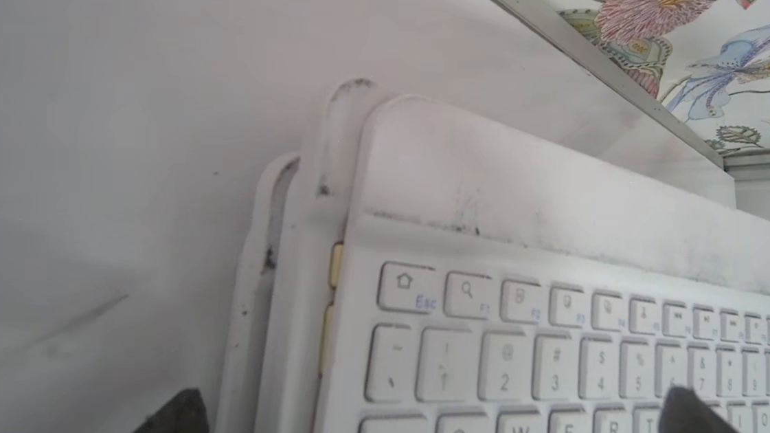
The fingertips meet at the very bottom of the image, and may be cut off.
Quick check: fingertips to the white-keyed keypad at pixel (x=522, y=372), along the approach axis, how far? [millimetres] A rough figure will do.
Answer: about 23 mm
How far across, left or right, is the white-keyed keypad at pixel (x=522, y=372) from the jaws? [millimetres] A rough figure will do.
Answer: 23 mm to the right
